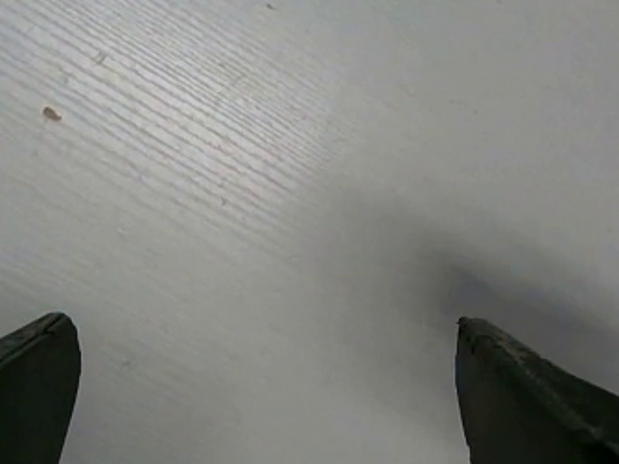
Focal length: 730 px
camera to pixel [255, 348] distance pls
Close to 316 mm.
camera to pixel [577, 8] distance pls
Close to 369 mm.
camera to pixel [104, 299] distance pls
Close to 290 mm.
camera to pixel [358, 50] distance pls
Close to 326 mm.
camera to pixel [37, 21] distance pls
Close to 275 mm.
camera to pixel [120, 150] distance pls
Close to 289 mm.
